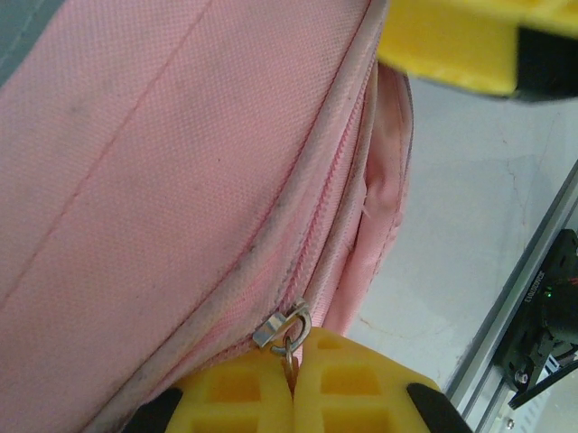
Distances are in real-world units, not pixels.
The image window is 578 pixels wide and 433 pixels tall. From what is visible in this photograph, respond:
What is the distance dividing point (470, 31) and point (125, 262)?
5.16 inches

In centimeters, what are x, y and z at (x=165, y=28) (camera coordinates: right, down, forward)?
(-2.2, -3.3, 6.3)

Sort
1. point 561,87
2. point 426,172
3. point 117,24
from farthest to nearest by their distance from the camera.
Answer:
1. point 426,172
2. point 561,87
3. point 117,24

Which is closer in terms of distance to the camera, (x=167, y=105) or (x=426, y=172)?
(x=167, y=105)

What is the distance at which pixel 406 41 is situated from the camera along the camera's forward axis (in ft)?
0.43

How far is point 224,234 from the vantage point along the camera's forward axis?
0.07 m

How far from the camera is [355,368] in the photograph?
71mm

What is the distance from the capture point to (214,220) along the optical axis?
0.223ft

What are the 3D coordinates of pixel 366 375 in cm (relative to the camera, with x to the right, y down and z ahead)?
(1.5, 3.2, 7.0)

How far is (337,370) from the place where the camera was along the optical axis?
7.0 cm

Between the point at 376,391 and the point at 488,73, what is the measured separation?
0.12 meters

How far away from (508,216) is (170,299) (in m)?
0.40

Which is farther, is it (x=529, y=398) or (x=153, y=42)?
(x=529, y=398)

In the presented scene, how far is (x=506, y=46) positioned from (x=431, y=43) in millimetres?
25

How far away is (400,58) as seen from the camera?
0.440ft

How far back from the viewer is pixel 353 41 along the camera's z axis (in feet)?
0.25

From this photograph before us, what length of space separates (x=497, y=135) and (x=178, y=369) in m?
0.40

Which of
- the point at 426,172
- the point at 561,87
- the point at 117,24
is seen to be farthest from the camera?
the point at 426,172

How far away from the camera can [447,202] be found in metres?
0.33

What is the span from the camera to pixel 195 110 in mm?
65

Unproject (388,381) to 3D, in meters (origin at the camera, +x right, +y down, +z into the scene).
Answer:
(0.019, 0.031, 0.066)

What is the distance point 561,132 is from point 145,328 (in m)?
0.53

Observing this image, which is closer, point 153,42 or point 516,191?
point 153,42
